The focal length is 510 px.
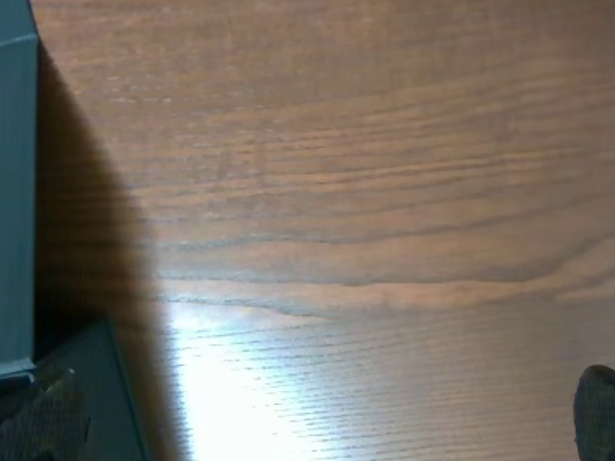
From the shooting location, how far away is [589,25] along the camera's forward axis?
0.277 metres

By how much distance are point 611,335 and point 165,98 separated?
0.987 ft

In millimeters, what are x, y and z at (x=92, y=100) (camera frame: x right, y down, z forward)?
(-123, -75, 292)

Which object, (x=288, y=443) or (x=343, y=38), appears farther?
(x=288, y=443)

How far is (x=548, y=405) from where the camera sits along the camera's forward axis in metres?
0.309

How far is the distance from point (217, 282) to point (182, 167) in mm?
71

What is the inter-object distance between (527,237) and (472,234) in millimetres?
33

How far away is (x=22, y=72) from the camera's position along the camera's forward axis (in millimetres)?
284

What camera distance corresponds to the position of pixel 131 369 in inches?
12.33

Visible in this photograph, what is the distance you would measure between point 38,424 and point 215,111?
231 mm

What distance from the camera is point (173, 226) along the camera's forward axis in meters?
0.301

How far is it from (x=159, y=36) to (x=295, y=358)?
204mm

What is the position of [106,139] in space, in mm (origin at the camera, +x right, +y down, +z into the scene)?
(-116, -53, 295)

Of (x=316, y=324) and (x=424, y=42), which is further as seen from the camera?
(x=316, y=324)

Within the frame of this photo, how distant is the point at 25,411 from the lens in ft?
0.260

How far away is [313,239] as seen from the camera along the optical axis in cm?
29.9

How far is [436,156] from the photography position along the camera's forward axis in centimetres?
29.0

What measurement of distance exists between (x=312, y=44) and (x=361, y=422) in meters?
0.229

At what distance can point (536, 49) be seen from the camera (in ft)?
0.919

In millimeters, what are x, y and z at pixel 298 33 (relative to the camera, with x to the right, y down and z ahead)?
(-5, -111, 283)
